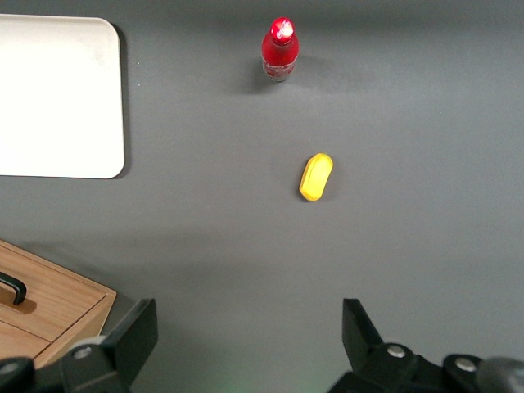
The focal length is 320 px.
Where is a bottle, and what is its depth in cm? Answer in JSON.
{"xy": [281, 47], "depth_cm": 38.5}
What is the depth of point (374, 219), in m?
0.582
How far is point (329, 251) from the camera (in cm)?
59.3
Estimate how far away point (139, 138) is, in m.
0.553
